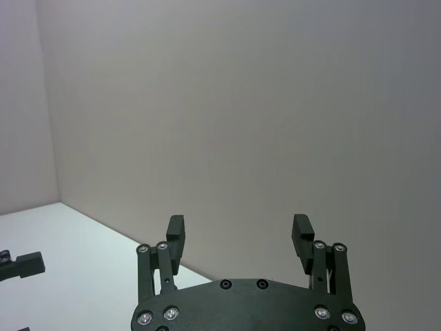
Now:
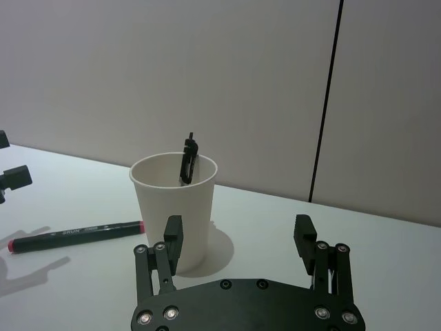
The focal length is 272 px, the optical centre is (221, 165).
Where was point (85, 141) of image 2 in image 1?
[159, 234]
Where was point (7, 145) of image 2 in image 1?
[43, 268]
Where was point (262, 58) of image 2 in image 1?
[396, 163]
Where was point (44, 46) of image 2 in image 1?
[134, 135]
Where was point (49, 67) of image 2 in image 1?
[136, 154]
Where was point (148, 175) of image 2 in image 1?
out of view
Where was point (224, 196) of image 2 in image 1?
out of view
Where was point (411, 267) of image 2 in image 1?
out of view
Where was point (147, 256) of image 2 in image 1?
on the gripper
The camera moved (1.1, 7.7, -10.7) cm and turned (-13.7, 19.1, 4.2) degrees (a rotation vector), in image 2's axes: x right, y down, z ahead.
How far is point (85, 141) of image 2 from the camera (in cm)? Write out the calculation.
In image 1: (159, 234)
Lens distortion: small
With the camera's turn undone = (159, 234) rotated by (13.7, -19.1, -4.2) degrees = (59, 180)
Shift in y = 180 - 141 = 39 px
Pixels from centre = 180 - 165 = 15 px
Depth = (focal length * move down - pixels from centre * move ahead) / shift = (272 * 7.7 - 15 * (-10.7)) / 39 = (2094.4 - (-160.5)) / 39 = 2254.9 / 39 = 57.8 cm
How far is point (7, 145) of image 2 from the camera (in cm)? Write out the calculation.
In image 1: (43, 268)
Lens distortion: small
With the camera's turn undone = (43, 268) rotated by (13.7, -19.1, -4.2) degrees = (-96, 239)
Shift in x = -96 - 7 = -103 px
Pixels from centre = -96 - 221 = -317 px
Depth = (focal length * move right - pixels from centre * move ahead) / shift = (272 * 1.1 - (-317) * (-10.7)) / (-103) = (299.2 - 3391.9) / (-103) = -3092.7 / (-103) = 30.0 cm
